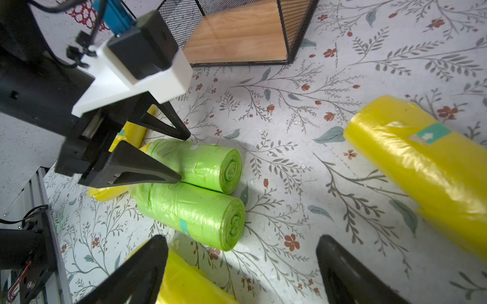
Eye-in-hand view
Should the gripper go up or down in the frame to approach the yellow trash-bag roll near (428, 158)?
up
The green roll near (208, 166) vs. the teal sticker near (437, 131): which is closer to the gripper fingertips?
green roll
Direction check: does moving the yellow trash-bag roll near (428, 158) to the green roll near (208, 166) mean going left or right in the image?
left
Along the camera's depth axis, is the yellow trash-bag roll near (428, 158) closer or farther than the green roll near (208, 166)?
closer
